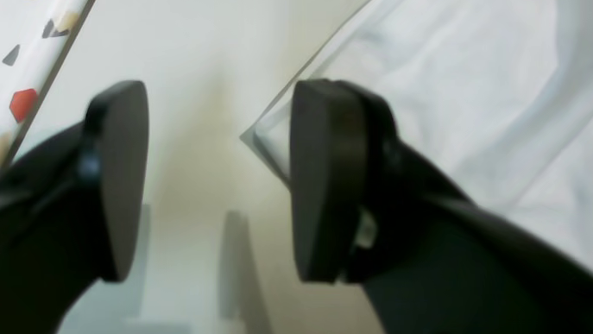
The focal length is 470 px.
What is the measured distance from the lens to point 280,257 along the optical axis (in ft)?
0.785

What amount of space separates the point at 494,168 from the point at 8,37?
263mm

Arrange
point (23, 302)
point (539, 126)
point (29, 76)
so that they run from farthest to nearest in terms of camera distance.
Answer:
point (539, 126), point (29, 76), point (23, 302)

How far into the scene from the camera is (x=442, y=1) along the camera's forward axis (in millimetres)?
271

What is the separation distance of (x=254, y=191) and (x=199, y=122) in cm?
4.4

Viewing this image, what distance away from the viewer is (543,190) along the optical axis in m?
0.300

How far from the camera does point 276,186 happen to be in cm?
23.8

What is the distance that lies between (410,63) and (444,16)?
0.036 metres

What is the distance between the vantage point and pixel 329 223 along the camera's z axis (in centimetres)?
9.0

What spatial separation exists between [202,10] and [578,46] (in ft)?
0.762

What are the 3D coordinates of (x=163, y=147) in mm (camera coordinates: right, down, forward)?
(-64, -9, 217)

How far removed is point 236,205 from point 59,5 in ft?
0.404

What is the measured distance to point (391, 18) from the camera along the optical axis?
261 millimetres

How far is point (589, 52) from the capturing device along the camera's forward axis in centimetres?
30.3

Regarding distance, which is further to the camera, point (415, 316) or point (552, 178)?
point (552, 178)

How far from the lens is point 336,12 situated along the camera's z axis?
0.251 m

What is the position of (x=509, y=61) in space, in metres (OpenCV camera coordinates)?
(0.124, -0.063, 0.290)

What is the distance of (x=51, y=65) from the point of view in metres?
0.194

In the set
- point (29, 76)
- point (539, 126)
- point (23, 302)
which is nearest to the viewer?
point (23, 302)

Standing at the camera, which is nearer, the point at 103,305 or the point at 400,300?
the point at 400,300

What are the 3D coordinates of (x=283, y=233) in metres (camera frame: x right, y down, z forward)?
(-0.007, 0.033, 0.240)

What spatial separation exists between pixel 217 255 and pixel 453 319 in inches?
6.46

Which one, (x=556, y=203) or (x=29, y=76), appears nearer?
(x=29, y=76)
